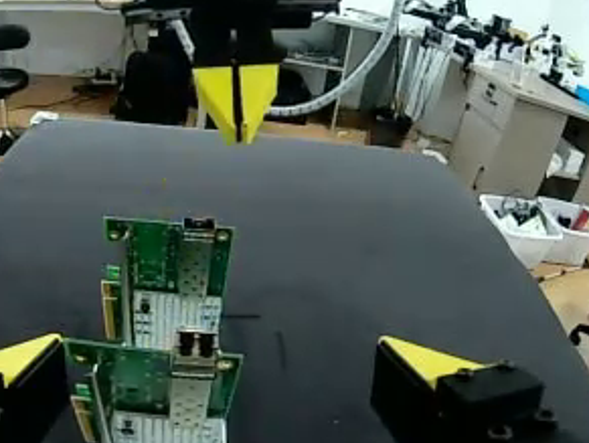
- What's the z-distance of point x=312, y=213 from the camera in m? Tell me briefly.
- Seen from the camera, point x=312, y=213 lies at a depth of 0.510m.
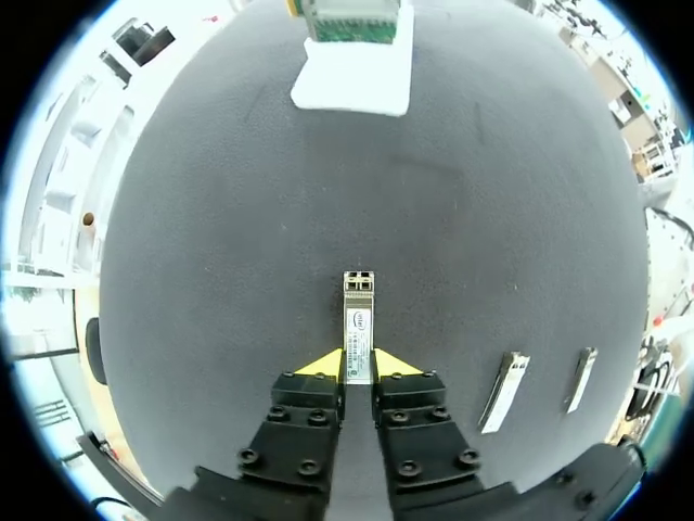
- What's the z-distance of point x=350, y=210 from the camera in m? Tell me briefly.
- Seen from the camera, point x=350, y=210 lies at a depth of 0.121m.
